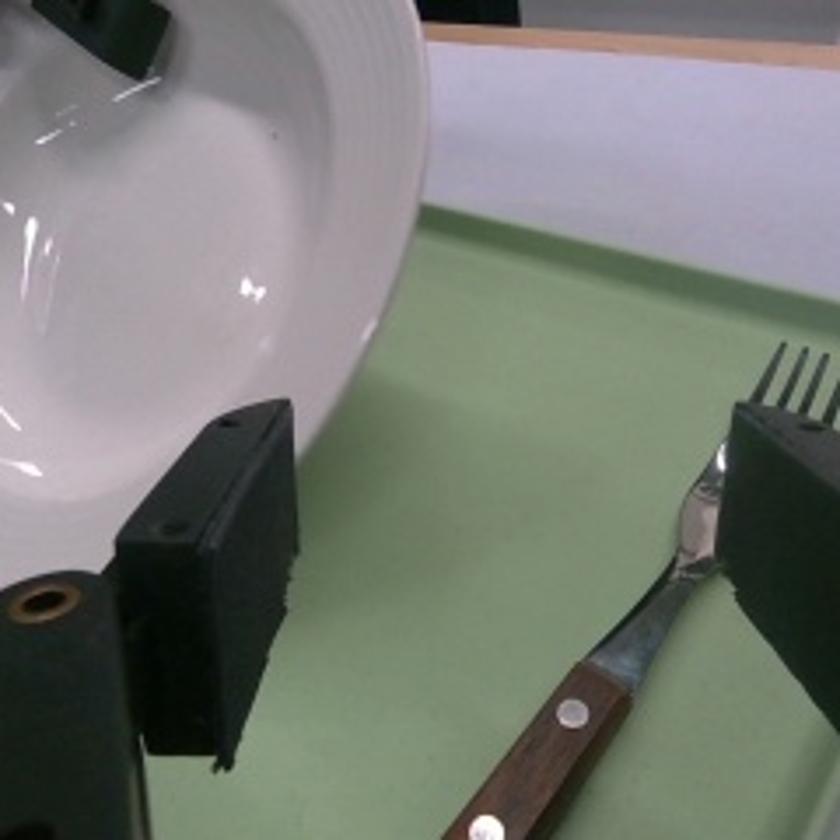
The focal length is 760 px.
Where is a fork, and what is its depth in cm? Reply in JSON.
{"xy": [614, 670], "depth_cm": 15.4}
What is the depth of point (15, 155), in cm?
24.1
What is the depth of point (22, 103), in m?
0.241
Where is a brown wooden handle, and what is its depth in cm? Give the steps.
Location: (526, 796)
Opposite edges: (512, 745), (573, 792)
Size in the image = √((573 − 512)² + (792 − 745)²) = 77 px
Real size ≈ 1.4 cm
Depth = focal length × real size / size in the image = 760 × 1.4 / 77 = 13.8 cm
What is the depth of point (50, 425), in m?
0.211
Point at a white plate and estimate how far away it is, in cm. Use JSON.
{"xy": [127, 243], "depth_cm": 21.8}
